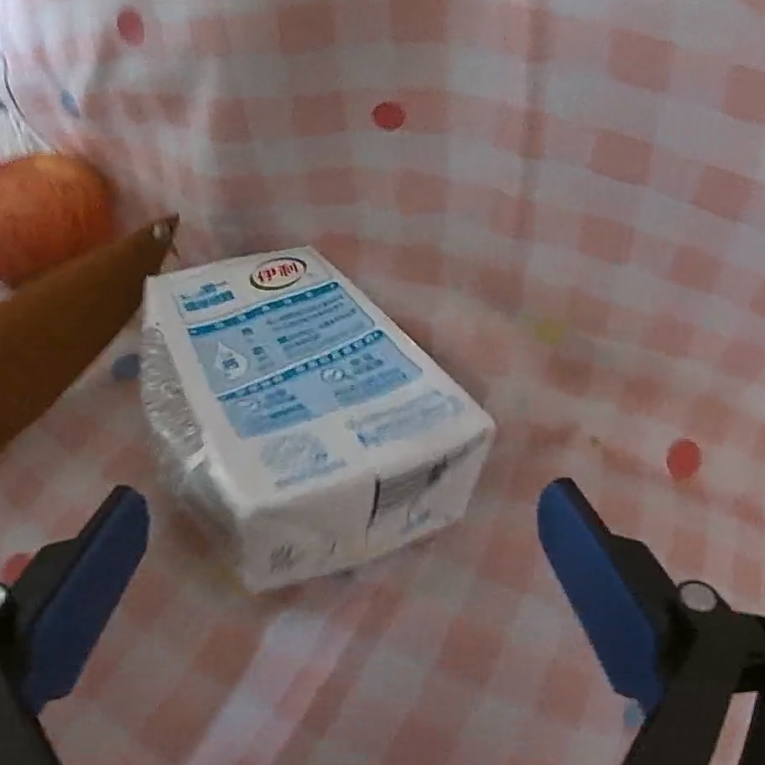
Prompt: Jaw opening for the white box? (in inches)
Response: 3.0

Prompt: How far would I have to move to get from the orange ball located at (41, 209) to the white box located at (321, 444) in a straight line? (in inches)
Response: 7.6

